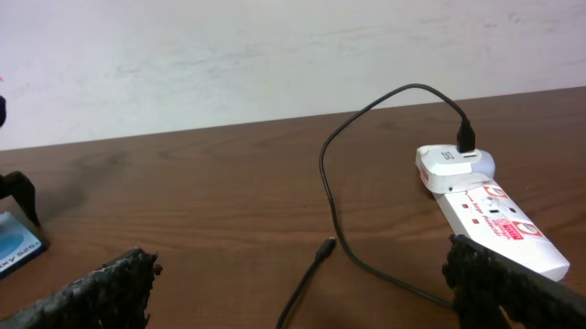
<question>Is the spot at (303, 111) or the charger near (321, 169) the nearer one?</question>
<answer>charger near (321, 169)</answer>
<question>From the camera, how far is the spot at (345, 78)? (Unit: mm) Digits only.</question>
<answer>568</answer>
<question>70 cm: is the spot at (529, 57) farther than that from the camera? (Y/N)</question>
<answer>N</answer>
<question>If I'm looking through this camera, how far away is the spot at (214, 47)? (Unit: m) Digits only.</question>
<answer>0.555</answer>
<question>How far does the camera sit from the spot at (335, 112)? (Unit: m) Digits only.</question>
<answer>0.606</answer>
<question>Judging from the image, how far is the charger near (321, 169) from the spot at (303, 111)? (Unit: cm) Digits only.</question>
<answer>20.8</answer>
